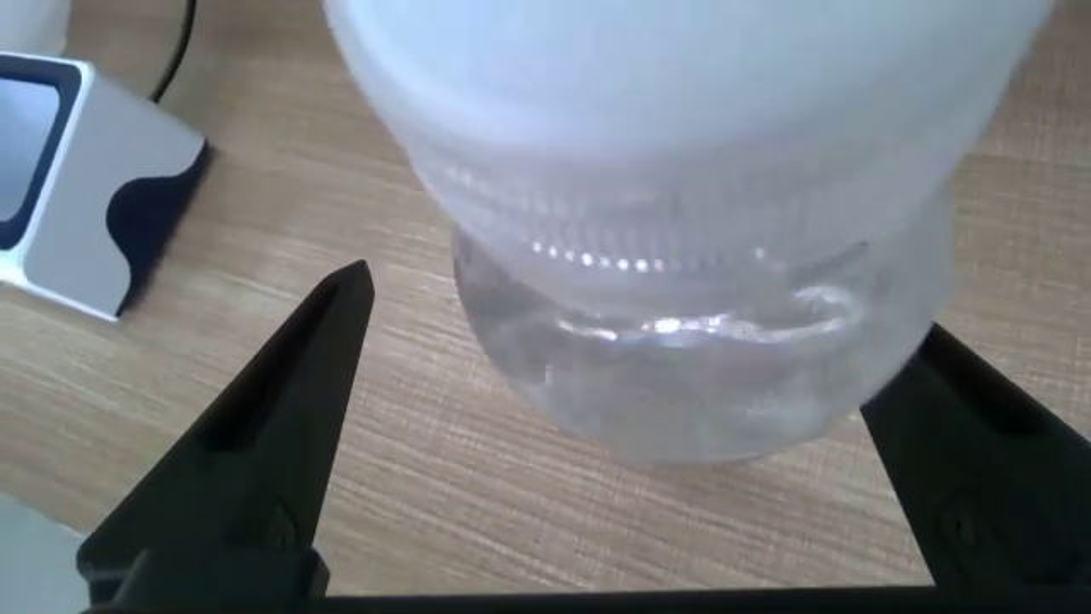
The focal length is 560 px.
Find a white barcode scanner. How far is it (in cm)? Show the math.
Pixel: (69, 203)
Edge pixels: (34, 294), (112, 81)
Span in pixels = √((112 − 34)² + (294 − 81)²) = 227 px
True span ≈ 10.3 cm
Distance from the camera = focal length × true span / span in pixels = 560 × 10.3 / 227 = 25.4 cm
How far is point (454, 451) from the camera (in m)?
0.210
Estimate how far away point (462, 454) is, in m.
0.209
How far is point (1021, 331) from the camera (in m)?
0.179
